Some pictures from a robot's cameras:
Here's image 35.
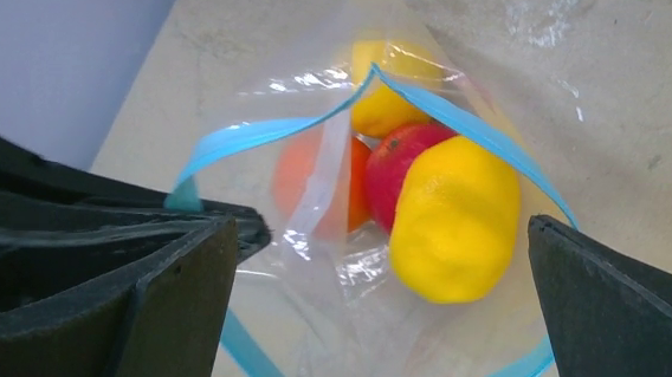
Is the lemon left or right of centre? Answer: right
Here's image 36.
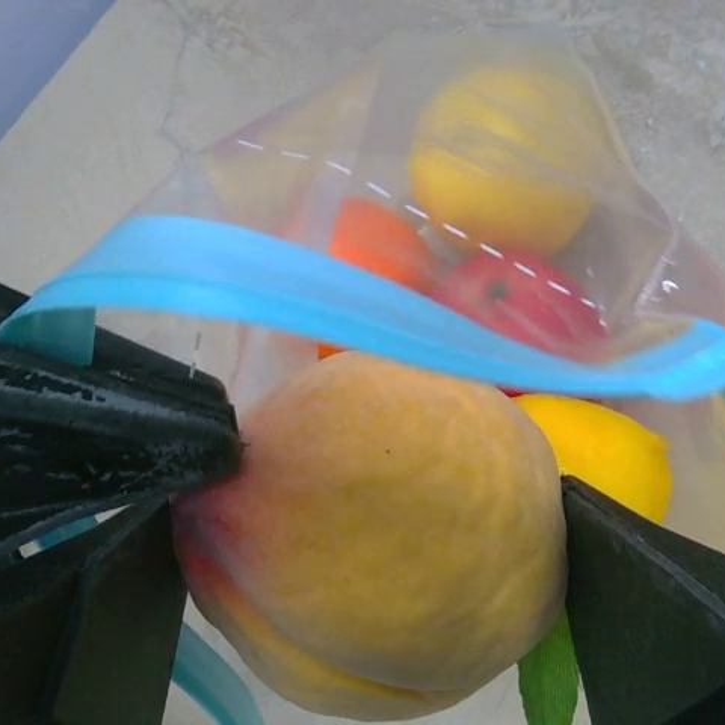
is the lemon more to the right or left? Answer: right
